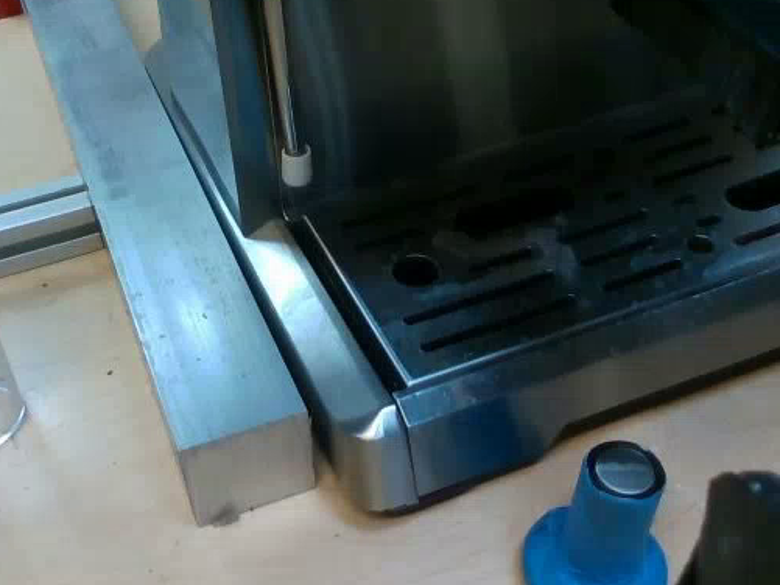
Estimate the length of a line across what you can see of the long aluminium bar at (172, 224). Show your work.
True size ≈ 5.1 cm
Endpoints: (107, 247), (213, 211)
Size in the image = √((213 − 107)² + (247 − 211)²) = 112 px
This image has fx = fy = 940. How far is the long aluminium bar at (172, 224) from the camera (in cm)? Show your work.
Distance from the camera = focal length × true size / size in the image = 940 × 5.1 / 112 = 42.8 cm
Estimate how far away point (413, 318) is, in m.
0.372
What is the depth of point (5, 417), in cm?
41.8
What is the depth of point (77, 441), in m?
0.420
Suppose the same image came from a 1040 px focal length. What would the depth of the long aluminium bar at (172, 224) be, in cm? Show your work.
Distance from the camera = focal length × true size / size in the image = 1040 × 5.1 / 112 = 47.4 cm
